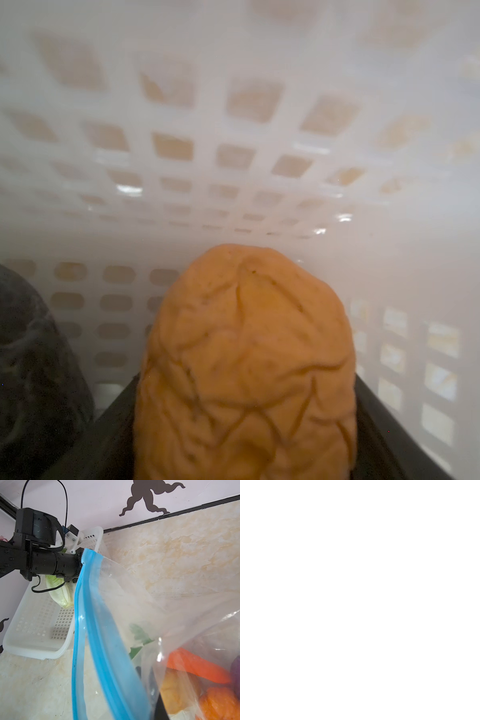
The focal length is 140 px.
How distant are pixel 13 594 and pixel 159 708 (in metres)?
0.841

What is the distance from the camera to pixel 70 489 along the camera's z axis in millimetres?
538

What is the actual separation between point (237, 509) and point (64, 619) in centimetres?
59.3

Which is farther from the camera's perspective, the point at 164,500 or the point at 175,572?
the point at 164,500

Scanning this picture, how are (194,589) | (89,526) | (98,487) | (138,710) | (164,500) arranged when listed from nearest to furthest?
(138,710), (194,589), (164,500), (98,487), (89,526)

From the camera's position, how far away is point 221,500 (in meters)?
0.373

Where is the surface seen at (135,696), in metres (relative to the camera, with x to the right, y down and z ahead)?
(0.008, 0.042, 0.070)

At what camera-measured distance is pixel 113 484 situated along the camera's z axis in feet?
1.542

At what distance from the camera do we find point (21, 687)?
0.513m

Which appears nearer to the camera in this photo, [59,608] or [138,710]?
[138,710]

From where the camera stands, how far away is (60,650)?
0.340 m

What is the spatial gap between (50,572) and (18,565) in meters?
0.065

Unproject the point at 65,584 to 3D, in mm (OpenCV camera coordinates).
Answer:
(-149, -42, 435)

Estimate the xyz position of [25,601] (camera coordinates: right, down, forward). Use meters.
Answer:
(-0.279, 0.001, 0.494)

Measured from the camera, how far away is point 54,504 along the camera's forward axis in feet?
2.052

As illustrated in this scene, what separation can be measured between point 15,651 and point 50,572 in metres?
0.223

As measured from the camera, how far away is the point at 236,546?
11.37 inches

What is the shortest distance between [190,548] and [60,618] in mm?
463

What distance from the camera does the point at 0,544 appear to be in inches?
11.59

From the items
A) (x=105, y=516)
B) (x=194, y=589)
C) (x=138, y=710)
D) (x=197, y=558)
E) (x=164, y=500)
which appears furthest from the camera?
(x=105, y=516)

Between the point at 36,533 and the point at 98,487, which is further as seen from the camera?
the point at 98,487

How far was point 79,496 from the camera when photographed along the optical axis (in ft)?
1.809

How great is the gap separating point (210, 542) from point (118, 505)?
36.3 cm
